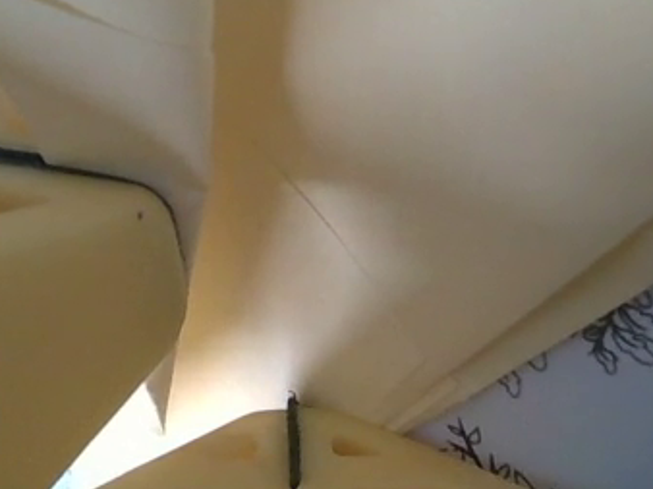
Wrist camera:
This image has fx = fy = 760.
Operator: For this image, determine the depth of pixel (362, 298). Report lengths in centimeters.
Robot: approx. 8.1 cm
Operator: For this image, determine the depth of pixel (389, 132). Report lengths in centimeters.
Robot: approx. 7.1 cm
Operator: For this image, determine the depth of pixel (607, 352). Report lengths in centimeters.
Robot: approx. 6.8 cm
